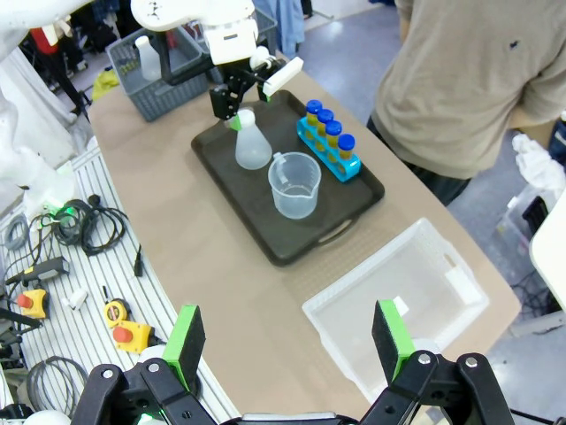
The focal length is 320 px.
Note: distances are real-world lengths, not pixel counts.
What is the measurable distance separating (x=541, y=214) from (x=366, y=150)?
126.5 cm

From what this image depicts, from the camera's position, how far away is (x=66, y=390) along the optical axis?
0.65 m

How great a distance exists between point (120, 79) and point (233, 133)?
15.26 inches

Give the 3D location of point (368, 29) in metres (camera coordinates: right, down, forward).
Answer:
(0.715, -1.593, 2.323)

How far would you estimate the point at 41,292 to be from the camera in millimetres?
725

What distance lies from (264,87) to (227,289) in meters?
0.38

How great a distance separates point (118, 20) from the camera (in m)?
1.47

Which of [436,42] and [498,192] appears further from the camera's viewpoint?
[498,192]

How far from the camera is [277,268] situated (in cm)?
63.0

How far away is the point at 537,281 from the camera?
4.592ft

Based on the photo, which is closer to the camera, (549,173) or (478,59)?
(478,59)

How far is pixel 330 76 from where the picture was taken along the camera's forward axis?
2.08 meters

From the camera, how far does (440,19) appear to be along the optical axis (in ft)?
1.58

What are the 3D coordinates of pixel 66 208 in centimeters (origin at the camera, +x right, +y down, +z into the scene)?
(-67.1, -3.1, 83.7)

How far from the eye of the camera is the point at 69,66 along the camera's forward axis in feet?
7.41

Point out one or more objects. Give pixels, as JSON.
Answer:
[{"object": "clear bin", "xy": [398, 302]}]

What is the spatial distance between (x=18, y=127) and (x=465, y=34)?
2.10 metres

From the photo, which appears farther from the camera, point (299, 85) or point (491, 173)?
point (491, 173)
